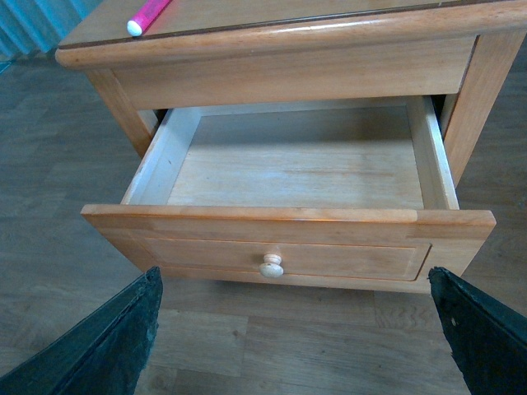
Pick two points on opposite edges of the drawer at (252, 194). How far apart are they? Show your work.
Real size ≈ 35.0 cm
Endpoints: (125, 194), (455, 194)
Apparent size = 455 − 125 = 330 px
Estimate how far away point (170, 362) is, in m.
0.622
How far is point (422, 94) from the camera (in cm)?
33.9
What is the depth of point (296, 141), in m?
0.486
